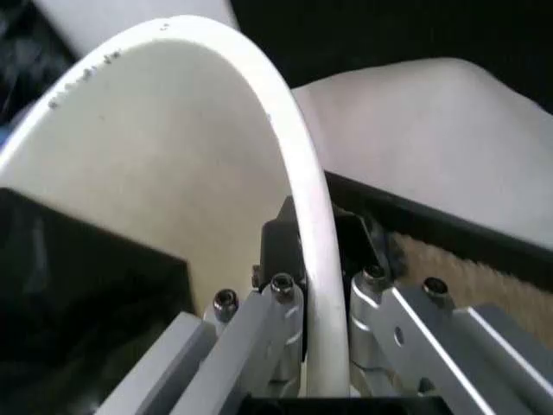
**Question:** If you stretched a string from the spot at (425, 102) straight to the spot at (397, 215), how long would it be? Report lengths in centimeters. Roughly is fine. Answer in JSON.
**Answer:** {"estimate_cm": 14}

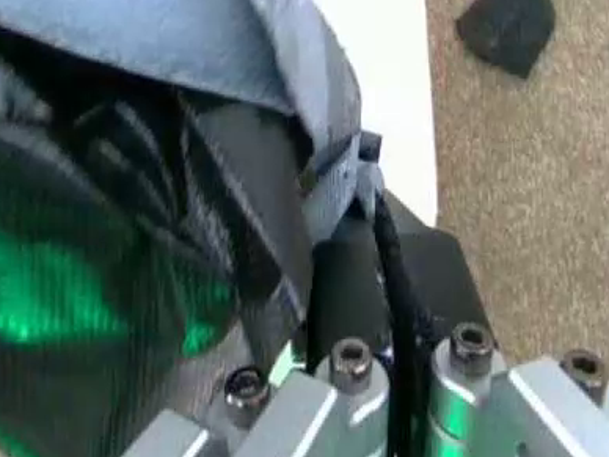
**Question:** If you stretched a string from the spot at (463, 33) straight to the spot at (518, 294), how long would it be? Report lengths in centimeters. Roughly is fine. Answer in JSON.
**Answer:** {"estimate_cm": 15}

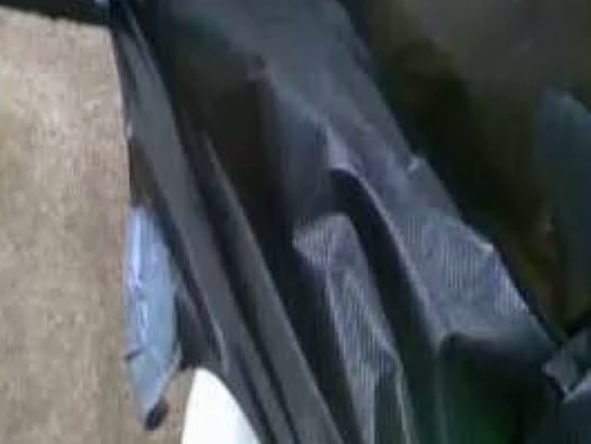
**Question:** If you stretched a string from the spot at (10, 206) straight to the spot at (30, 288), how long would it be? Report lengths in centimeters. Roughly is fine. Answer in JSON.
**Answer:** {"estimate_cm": 6}

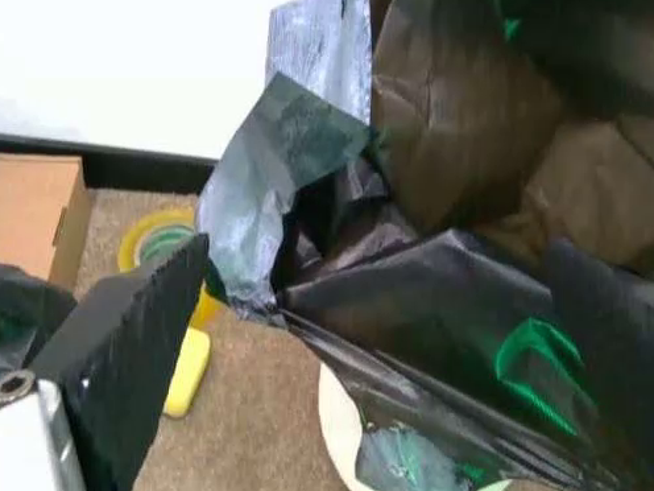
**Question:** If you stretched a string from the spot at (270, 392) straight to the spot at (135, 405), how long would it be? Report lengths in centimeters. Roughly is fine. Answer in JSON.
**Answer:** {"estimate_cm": 41}

